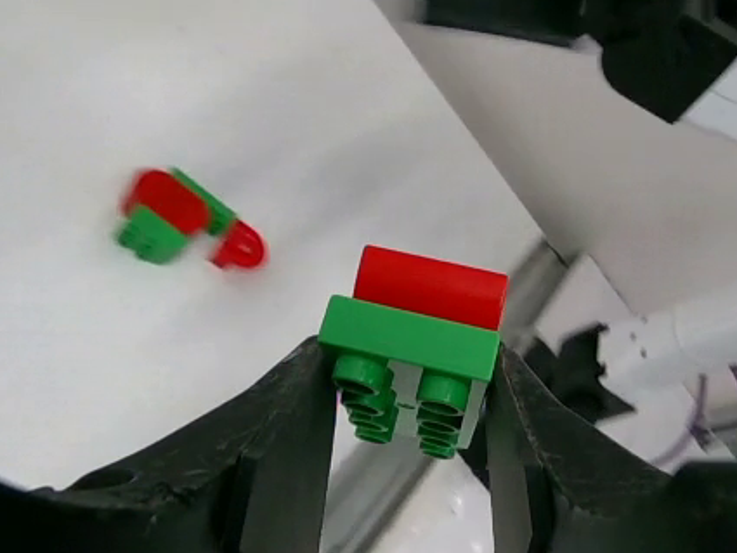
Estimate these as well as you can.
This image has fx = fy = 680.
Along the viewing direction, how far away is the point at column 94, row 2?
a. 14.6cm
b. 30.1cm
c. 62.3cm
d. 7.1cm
c. 62.3cm

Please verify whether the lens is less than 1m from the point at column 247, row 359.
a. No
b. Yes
b. Yes

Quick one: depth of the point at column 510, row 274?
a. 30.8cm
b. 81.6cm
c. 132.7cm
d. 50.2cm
b. 81.6cm

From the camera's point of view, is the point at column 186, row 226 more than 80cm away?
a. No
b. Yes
a. No

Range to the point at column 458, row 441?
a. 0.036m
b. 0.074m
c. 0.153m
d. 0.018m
c. 0.153m

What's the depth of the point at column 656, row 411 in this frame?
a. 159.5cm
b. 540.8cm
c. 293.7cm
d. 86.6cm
d. 86.6cm

